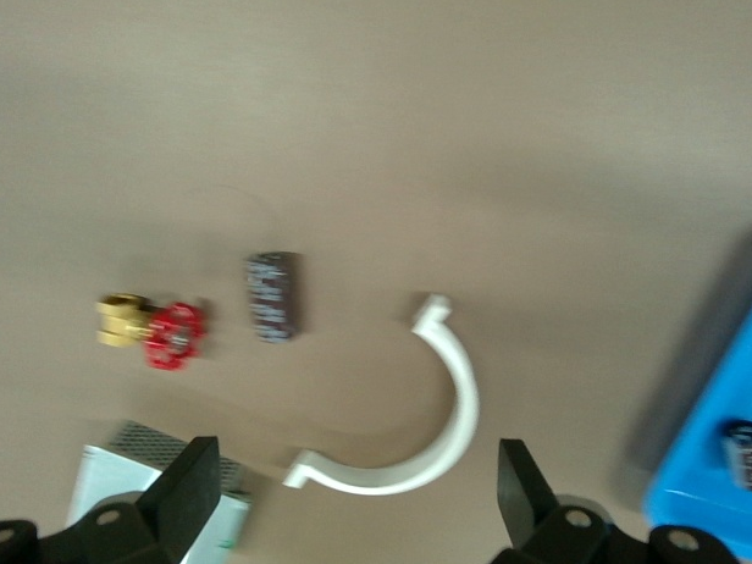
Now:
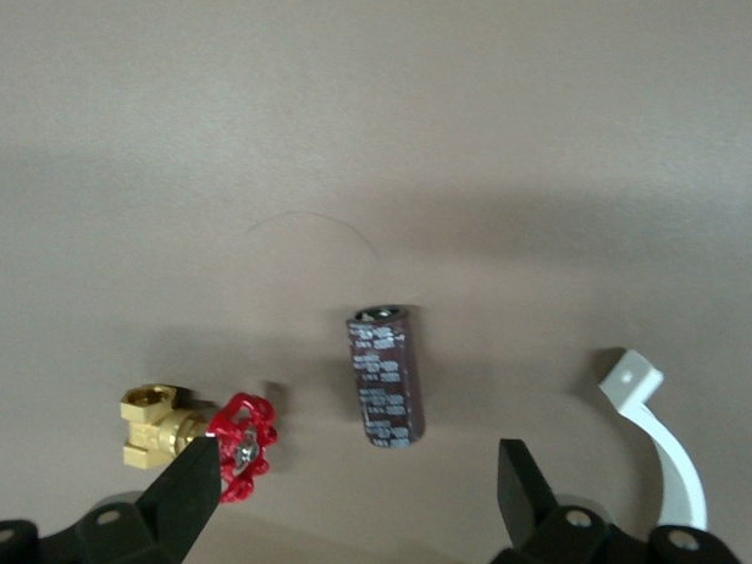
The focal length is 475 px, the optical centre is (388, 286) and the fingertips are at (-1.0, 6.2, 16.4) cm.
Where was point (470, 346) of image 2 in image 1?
[333, 282]
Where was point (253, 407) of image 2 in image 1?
[186, 311]
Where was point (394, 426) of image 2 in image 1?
[272, 328]
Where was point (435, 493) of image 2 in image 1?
[307, 379]
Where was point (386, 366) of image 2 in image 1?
[268, 290]
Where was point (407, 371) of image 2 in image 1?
[285, 295]
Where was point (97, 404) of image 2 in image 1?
[80, 298]
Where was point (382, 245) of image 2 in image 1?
[279, 214]
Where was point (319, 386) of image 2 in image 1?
[233, 302]
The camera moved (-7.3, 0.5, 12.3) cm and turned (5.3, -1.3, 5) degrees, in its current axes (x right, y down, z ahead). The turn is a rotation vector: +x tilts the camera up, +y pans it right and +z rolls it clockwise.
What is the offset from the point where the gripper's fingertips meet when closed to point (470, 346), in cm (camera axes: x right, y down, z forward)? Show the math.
Match in image 1: (333, 282)
Lens distortion: small
Corrected for the turn = (333, 282) rotated by (-5.3, 1.3, -5) degrees = (345, 330)
Shift in x = 345 - 470 = -125 px
Pixels from centre = 345 - 388 = -43 px
Depth = (focal length * move right - pixels from centre * move ahead) / shift = (475 * (-7.3) - (-43) * 12.3) / (-125) = (-3467.5 - (-528.9)) / (-125) = -2938.6 / (-125) = 23.5 cm
Right of the camera = (x - centre x) * depth / focal length = (470 - 388) * 23.5 / 475 = 4.1 cm
Down from the camera = (y - centre y) * depth / focal length = (346 - 286) * 23.5 / 475 = 3.0 cm
From the fingertips = (right, down, depth) - fingertips = (4.1, 3.0, 23.5) - (-1.0, 6.2, 16.4) = (5.1, -3.2, 7.1) cm
Between the fingers? no
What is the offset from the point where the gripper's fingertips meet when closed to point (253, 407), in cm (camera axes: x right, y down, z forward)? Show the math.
Match in image 1: (186, 311)
Lens distortion: small
Corrected for the turn = (186, 311) rotated by (-5.3, 1.3, -5) degrees = (201, 372)
Shift in x = 201 - 253 = -52 px
Pixels from centre = 201 - 388 = -187 px
Depth = (focal length * move right - pixels from centre * move ahead) / shift = (475 * (-7.3) - (-187) * 12.3) / (-52) = (-3467.5 - (-2300.1)) / (-52) = -1167.4 / (-52) = 22.5 cm
Right of the camera = (x - centre x) * depth / focal length = (253 - 388) * 22.5 / 475 = -6.4 cm
Down from the camera = (y - centre y) * depth / focal length = (407 - 286) * 22.5 / 475 = 5.7 cm
From the fingertips = (right, down, depth) - fingertips = (-6.4, 5.7, 22.5) - (-1.0, 6.2, 16.4) = (-5.4, -0.5, 6.1) cm
Between the fingers? no
